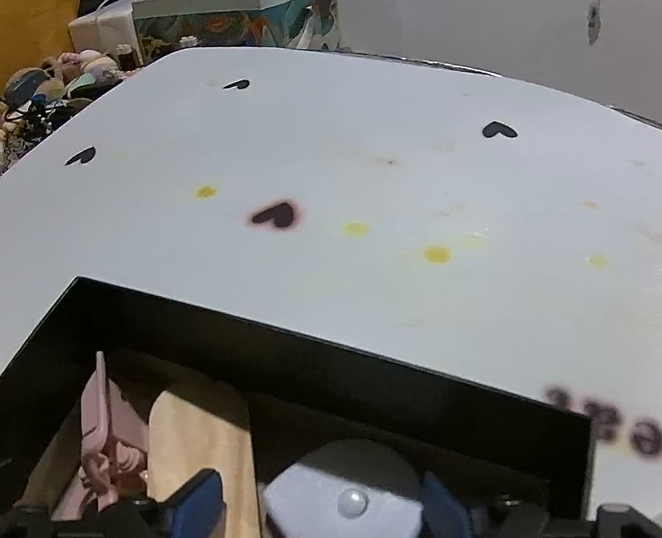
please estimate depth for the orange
There isn't an orange in this view.
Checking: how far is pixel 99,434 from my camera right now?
approximately 6.3in
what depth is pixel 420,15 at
approximately 38.1in
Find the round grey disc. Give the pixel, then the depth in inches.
343,516, 6.2in
